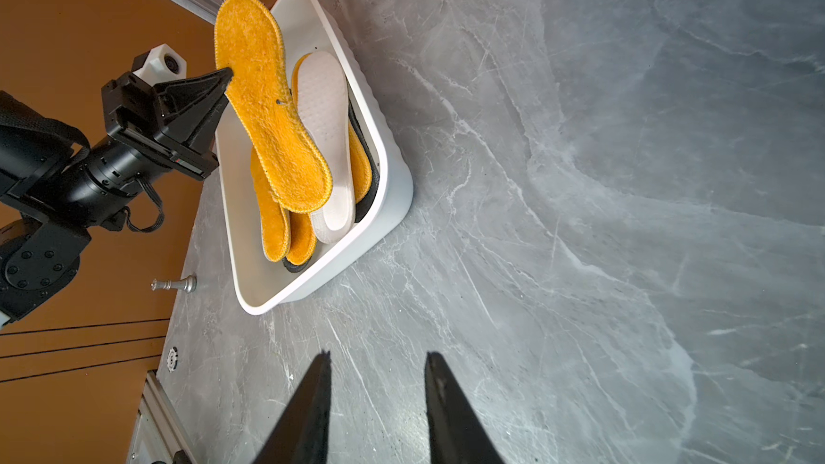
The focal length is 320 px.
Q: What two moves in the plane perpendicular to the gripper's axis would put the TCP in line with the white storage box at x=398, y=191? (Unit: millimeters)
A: right by 16mm and down by 40mm
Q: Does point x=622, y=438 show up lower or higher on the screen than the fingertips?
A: lower
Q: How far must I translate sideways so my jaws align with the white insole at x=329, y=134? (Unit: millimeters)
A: left by 59mm
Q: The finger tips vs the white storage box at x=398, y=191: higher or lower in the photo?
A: lower
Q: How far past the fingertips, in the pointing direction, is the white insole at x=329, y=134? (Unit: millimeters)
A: 296mm
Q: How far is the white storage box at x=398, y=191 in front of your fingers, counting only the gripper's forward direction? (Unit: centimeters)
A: 19.1cm
